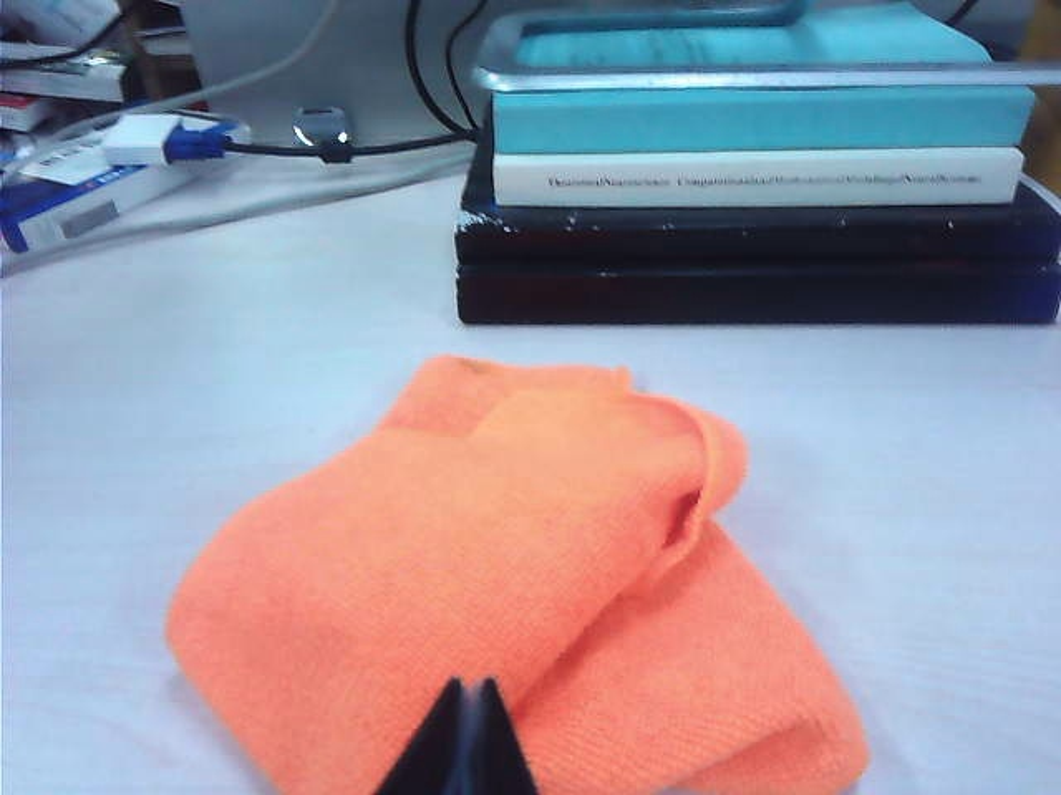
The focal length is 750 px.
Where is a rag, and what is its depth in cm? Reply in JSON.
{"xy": [516, 615], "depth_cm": 19.1}
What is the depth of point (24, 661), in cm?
23.3
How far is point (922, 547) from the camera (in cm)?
26.2
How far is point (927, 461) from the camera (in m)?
0.296
